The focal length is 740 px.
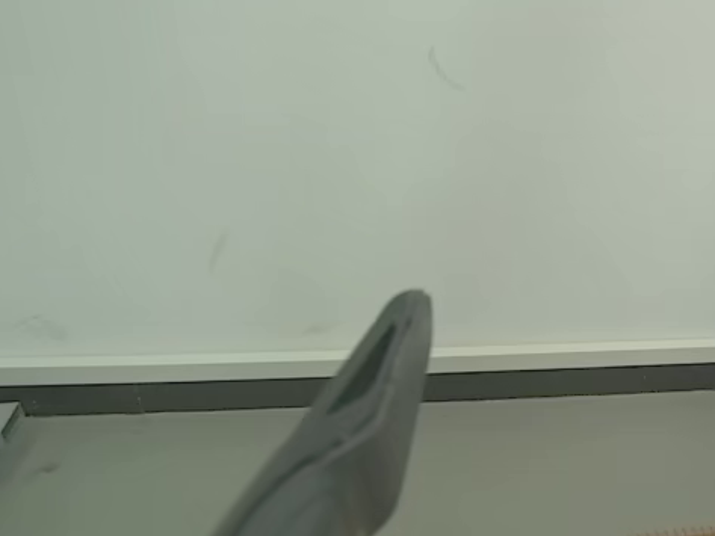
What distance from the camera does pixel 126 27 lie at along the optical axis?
24.66 inches

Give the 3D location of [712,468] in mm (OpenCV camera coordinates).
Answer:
(343, 202, 683)

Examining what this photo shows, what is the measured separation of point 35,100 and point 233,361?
0.286 meters

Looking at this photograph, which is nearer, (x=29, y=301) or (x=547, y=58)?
(x=547, y=58)

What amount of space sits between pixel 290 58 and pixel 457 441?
0.399 metres

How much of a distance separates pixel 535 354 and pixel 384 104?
1.006ft

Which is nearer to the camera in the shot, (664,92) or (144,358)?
(664,92)

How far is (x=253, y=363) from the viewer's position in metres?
0.785

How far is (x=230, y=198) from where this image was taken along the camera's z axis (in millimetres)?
693

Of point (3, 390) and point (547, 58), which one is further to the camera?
point (3, 390)

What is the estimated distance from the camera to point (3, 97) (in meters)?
0.661

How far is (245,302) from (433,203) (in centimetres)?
20.1

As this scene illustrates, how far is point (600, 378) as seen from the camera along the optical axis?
78.5cm

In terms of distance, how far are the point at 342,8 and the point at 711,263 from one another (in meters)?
0.424

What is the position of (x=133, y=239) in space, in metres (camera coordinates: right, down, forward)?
(-0.187, -0.026, 0.720)

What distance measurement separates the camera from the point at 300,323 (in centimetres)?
76.0

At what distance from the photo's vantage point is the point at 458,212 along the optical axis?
686 millimetres

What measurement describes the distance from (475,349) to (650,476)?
0.216 metres

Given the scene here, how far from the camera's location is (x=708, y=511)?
2.114 feet

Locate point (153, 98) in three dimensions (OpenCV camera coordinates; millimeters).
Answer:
(-157, -136, 652)

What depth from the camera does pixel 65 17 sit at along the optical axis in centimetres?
62.6
